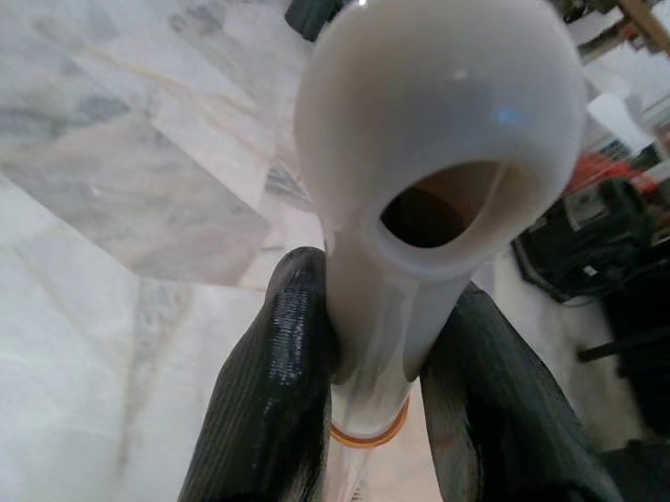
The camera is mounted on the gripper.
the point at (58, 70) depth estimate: 88.6cm.
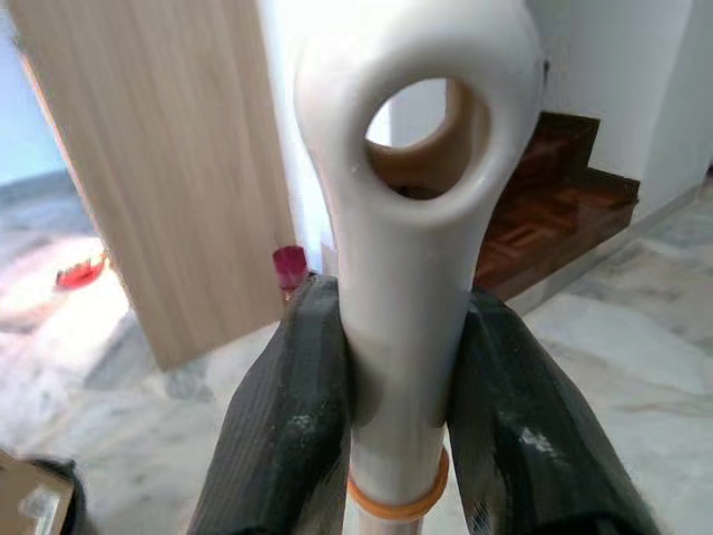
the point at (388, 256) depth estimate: 6.1cm.
